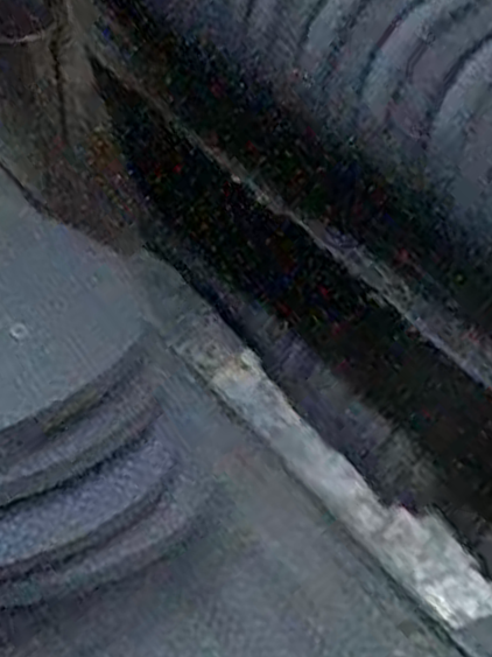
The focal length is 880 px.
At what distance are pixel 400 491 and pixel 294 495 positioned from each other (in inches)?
2.19

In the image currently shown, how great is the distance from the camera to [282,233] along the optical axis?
0.50 meters

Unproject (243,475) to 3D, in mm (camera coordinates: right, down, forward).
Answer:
(-2, 78, 475)

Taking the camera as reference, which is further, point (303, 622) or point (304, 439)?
point (304, 439)

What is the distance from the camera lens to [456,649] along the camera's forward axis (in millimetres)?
431

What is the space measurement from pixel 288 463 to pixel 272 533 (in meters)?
0.04

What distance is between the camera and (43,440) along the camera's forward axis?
51.2 cm

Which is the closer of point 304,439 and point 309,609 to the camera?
point 309,609

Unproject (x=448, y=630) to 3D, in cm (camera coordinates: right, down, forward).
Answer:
(9.5, 14.3, 43.6)

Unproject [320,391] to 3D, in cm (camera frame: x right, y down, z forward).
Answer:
(4.1, 3.5, 50.0)

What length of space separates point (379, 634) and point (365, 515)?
59mm

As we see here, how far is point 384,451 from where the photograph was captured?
48.0 cm

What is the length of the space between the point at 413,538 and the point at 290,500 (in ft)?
0.21

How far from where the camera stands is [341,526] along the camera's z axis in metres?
0.46

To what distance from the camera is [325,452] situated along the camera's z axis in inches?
19.25

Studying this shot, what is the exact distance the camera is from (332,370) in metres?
0.50

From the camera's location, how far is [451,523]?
1.531 ft

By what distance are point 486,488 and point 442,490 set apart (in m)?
0.02

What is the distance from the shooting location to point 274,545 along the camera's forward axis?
455 millimetres

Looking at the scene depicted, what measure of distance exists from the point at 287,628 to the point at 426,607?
0.07m
